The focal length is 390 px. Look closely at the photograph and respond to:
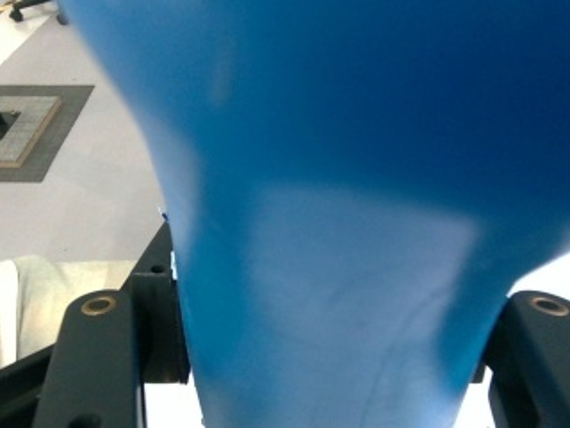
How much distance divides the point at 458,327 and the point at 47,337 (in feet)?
1.40

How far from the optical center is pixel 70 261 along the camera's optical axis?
114.6 cm

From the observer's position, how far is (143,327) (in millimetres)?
78

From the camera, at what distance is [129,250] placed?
1.19 meters

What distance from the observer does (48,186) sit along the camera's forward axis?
1374mm

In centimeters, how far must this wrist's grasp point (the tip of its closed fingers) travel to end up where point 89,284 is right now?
38.2

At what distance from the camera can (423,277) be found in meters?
0.06

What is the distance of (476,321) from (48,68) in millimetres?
2440

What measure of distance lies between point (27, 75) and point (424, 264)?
7.939 feet

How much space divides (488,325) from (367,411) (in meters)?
0.03

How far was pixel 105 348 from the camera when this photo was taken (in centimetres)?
6.1

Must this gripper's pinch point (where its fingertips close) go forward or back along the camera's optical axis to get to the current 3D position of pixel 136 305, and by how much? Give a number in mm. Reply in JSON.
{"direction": "back", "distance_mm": 35}

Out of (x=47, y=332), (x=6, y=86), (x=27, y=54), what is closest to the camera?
(x=47, y=332)

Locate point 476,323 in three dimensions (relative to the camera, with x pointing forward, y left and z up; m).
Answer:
(0.067, -0.032, -0.018)

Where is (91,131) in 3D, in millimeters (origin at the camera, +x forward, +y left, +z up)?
(1611, 832, 357)

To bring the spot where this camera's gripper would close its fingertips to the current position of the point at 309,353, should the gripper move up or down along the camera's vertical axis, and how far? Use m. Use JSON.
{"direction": "down", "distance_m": 0.018}

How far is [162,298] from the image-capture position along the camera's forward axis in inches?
3.08

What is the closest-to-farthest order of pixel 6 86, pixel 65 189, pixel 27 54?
pixel 65 189 → pixel 6 86 → pixel 27 54

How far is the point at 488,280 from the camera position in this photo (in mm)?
59

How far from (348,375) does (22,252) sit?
4.557 ft

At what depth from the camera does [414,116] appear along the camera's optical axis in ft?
0.14

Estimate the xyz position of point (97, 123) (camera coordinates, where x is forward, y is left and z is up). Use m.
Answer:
(1.645, 0.826, 0.395)

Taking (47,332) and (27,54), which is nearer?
(47,332)

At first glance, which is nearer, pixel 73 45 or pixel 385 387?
pixel 385 387

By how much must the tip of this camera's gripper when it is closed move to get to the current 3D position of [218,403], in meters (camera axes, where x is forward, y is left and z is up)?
(-0.031, 0.016, -0.034)
